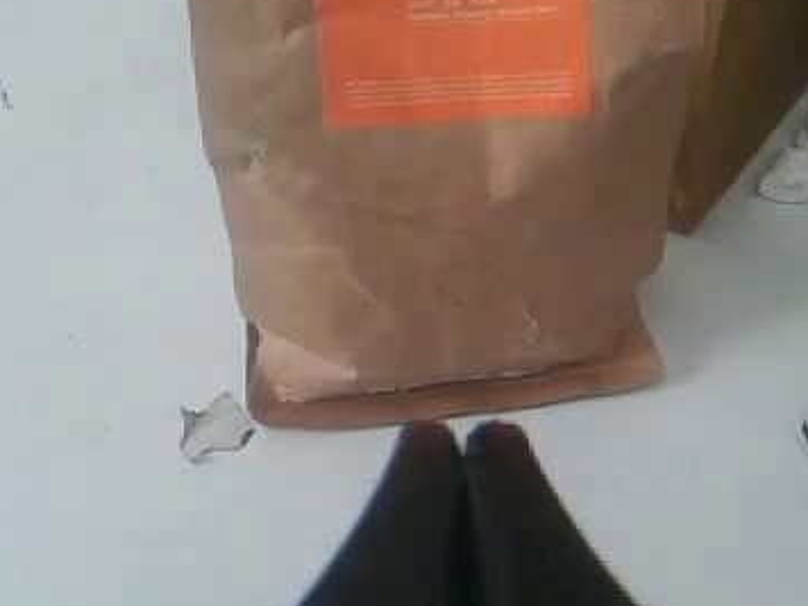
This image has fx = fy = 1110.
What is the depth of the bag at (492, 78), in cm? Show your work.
Physical span: about 12.5 cm
Edge pixels: (201, 109), (697, 57)
Span in pixels = sqrt((697 - 201)^2 + (109 - 57)^2) = 499 px
Distance from the camera = focal length * physical span / span in pixels = 1110 * 12.5 / 499 = 27.8 cm
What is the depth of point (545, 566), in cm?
8.6
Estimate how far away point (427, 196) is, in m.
0.282
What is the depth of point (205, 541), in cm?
29.5
